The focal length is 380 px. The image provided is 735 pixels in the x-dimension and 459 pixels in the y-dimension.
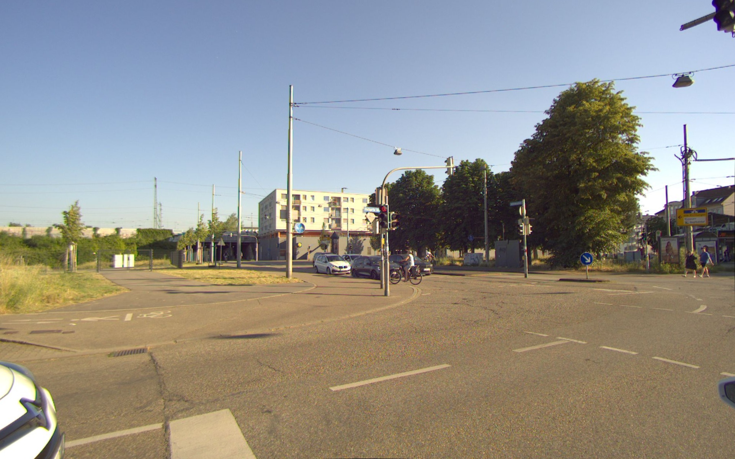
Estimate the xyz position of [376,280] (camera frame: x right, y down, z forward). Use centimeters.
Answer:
(28, 230, 1845)

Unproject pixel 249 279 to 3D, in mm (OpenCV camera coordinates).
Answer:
(-5856, 2198, 18213)

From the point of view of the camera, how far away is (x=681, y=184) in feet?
92.0

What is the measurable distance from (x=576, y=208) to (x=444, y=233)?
1100 inches

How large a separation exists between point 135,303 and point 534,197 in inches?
1231

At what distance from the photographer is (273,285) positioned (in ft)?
50.6

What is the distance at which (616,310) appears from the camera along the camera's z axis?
8511 mm

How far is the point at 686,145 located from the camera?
90.7 feet

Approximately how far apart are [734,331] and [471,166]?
4540 centimetres

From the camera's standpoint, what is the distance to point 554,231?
128ft

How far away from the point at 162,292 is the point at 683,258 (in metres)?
29.8

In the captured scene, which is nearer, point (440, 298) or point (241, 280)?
point (440, 298)

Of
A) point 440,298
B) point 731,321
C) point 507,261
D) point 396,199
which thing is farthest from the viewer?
point 396,199

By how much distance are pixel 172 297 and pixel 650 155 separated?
36.9 meters

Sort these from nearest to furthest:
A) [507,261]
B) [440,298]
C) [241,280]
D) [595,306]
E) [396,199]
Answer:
[595,306]
[440,298]
[241,280]
[507,261]
[396,199]

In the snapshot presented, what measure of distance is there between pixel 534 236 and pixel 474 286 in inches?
940

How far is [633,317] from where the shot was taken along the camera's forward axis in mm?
7712

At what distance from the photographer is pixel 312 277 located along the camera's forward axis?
19878mm

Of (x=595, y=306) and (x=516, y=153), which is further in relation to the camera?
(x=516, y=153)

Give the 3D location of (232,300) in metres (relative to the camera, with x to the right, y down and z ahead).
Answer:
(-4.34, 2.05, 11.85)

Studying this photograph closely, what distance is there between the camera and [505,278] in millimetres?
18381

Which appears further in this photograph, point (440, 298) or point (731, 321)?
point (440, 298)

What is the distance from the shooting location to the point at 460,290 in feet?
45.6
